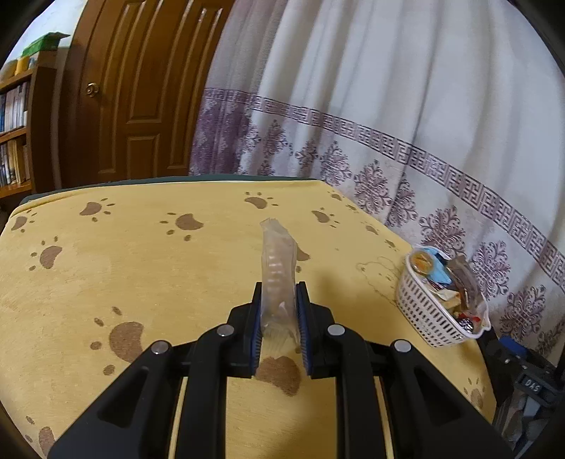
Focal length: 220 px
Pixel (189, 329) is at a depth of 0.18 metres.
Of pixel (390, 94) and pixel (344, 88), the one farther from the camera is pixel (344, 88).
The camera is separated from pixel (310, 264) by 0.31 metres.
In this image, the depth of pixel (176, 351) is roughly 0.07 metres.
Along the camera's viewing axis, pixel (362, 322) is 0.24 metres out.
Pixel (144, 197) lies at roughly 0.32 metres from the camera.
The estimated distance from pixel (344, 88) to pixel (176, 351) is 0.67 metres.
